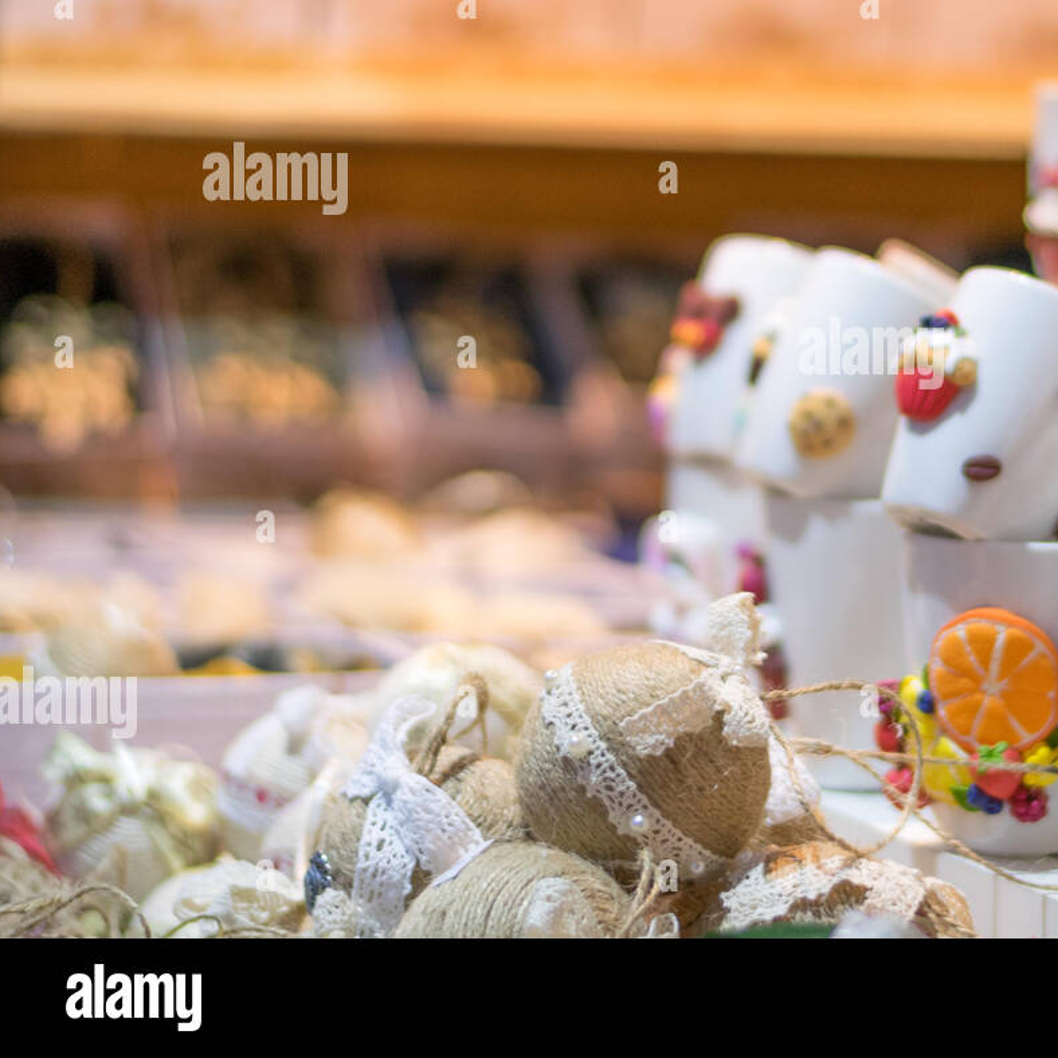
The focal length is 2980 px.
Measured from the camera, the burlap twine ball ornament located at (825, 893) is 85.7 centimetres away.
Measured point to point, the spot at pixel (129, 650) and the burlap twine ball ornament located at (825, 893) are 40.3 centimetres apart.
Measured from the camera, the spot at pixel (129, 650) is 114.9 centimetres away.
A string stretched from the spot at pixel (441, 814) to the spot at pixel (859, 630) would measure 24.0 centimetres.
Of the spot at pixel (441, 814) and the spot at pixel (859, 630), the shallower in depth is the spot at pixel (441, 814).
